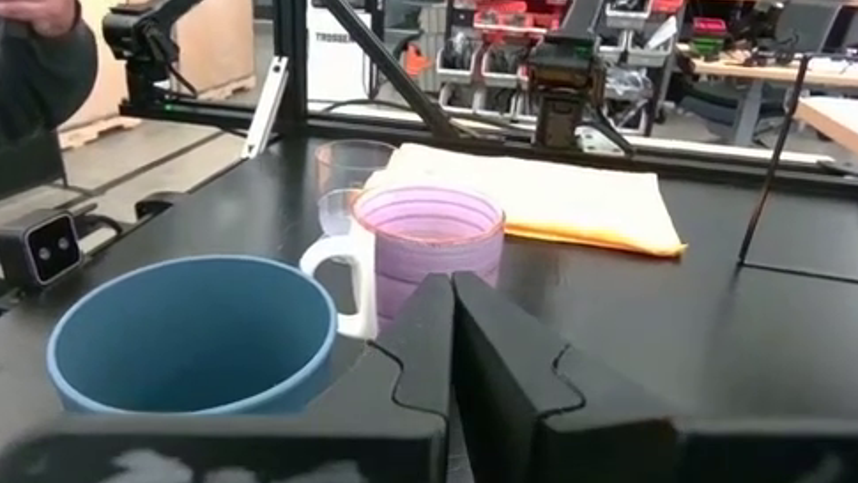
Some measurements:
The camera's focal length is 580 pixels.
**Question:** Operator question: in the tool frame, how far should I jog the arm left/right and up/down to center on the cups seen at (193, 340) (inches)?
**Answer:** 3 in left, then 3 in down.

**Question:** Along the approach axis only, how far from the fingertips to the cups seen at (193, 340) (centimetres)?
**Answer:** 9 cm.

